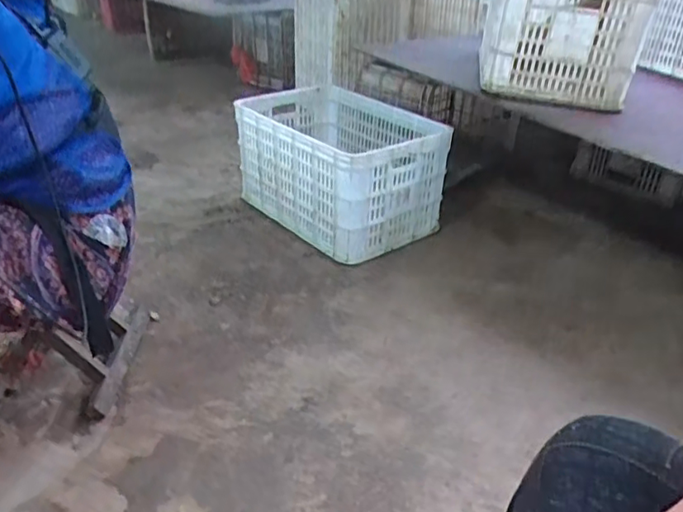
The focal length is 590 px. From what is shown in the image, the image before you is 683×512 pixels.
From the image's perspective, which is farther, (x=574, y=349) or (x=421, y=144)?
(x=421, y=144)

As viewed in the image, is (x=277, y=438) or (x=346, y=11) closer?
(x=277, y=438)

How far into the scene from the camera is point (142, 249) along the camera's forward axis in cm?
150.8

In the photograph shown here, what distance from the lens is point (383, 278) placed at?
1.493 metres

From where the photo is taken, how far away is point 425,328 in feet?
4.283

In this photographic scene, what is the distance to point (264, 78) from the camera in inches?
105.95

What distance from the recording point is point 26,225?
0.762 metres

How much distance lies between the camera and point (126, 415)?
1.032 m

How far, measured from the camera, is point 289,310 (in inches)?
51.56

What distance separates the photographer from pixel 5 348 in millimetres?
1144

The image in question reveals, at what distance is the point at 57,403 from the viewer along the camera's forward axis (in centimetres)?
105.6

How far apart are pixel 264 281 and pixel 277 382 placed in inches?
13.67

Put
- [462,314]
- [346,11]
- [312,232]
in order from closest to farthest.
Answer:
[462,314], [312,232], [346,11]

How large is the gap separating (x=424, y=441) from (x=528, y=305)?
55.5 centimetres

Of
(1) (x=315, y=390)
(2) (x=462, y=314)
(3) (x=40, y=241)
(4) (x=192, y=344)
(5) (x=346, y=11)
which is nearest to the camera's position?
(3) (x=40, y=241)

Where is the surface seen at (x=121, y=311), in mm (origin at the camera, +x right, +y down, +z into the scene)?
(-472, 120, 1269)

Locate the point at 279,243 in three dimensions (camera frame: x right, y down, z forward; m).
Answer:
(-0.167, -0.034, 1.594)

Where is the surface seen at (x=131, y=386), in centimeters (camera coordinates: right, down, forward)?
(-38.6, 24.1, 108.7)

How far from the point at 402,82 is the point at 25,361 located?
3.983 feet

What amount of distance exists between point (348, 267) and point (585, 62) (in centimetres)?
78.7

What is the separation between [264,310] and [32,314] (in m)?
0.606

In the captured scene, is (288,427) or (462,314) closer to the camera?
(288,427)

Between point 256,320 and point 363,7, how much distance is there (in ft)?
4.823
